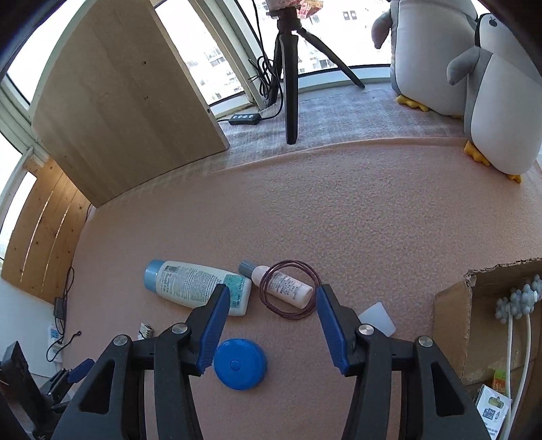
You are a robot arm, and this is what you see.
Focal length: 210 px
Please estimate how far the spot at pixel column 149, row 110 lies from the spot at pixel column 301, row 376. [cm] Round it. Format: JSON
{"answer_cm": 41}
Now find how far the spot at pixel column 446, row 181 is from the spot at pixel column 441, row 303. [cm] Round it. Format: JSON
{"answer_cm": 14}
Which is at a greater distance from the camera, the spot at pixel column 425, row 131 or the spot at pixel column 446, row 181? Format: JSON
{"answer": "spot at pixel column 425, row 131"}
